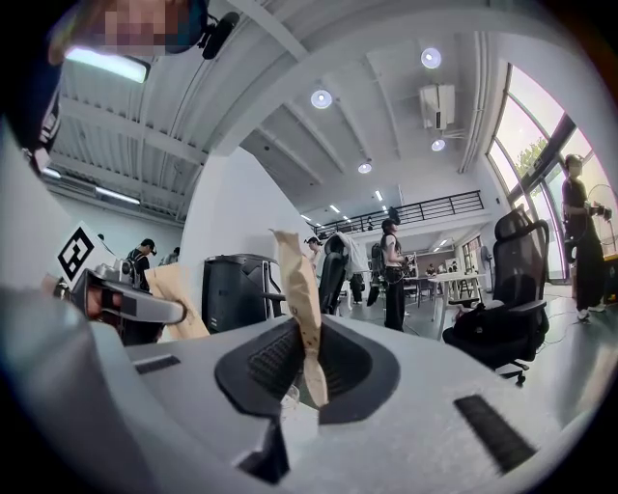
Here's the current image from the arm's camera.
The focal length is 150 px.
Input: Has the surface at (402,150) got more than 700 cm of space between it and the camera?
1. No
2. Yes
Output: 1
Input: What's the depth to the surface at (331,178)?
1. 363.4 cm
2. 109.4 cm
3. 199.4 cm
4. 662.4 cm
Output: 4
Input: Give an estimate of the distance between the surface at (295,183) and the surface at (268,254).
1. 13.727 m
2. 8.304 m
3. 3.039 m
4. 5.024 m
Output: 4
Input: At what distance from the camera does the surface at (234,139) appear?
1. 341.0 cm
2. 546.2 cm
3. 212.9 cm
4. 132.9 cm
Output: 4
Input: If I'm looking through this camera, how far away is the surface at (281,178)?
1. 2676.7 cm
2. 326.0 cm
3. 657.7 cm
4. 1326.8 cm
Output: 3
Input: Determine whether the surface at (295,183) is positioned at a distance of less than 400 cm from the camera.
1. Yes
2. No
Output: 2
